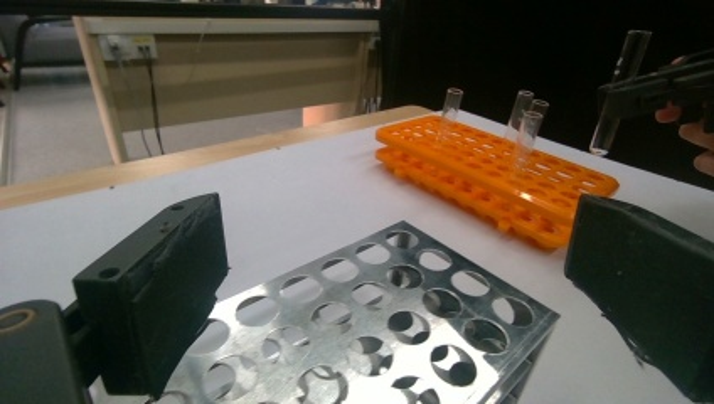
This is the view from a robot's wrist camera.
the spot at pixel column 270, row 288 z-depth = 6.8 inches
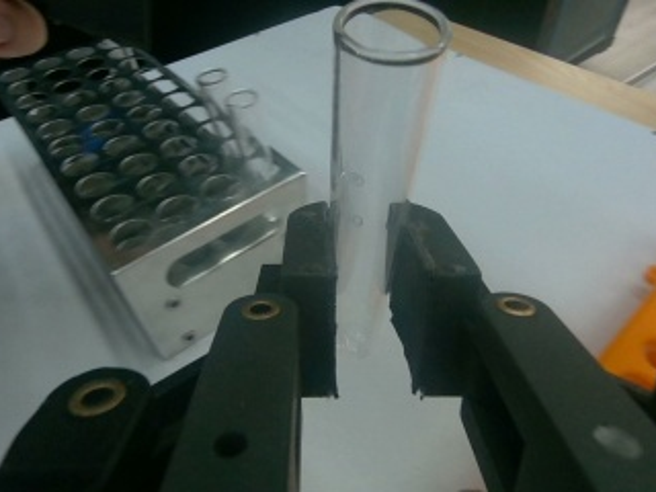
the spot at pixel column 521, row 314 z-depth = 2.8 inches
